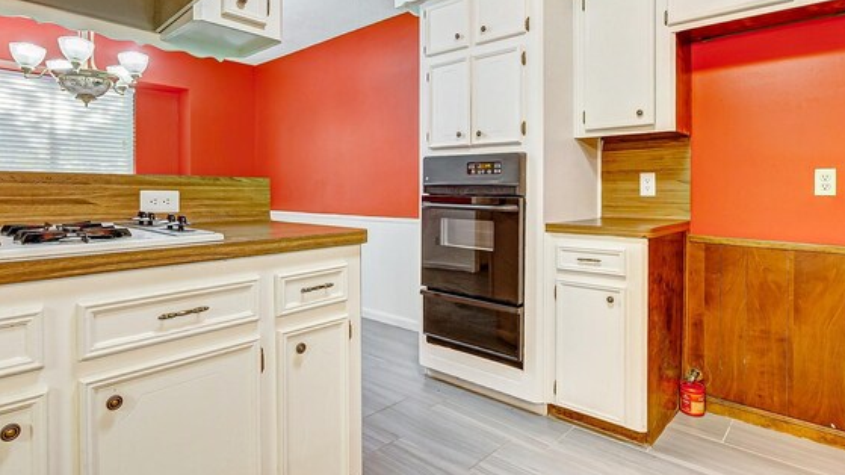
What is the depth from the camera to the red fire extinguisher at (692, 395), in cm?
239.5
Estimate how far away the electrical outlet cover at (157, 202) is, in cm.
164.8
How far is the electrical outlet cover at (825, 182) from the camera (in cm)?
213.7
